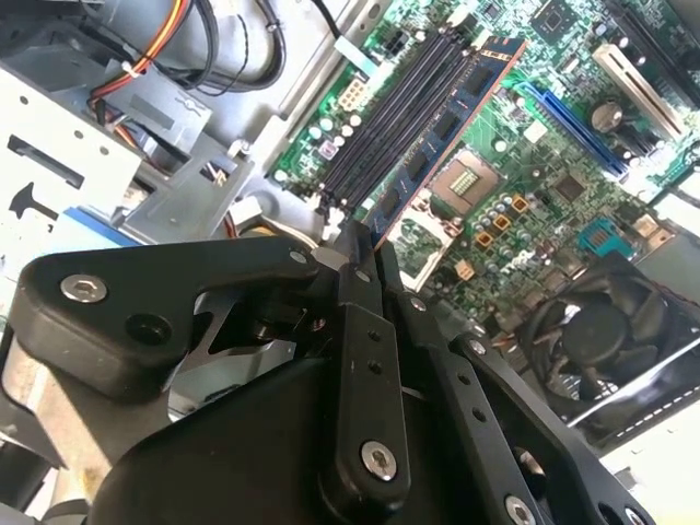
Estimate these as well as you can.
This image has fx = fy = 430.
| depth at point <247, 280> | 9.3 centimetres |
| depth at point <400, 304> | 11.7 centimetres |
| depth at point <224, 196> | 25.2 centimetres |
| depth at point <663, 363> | 22.7 centimetres |
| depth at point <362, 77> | 27.8 centimetres |
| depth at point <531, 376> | 32.4 centimetres |
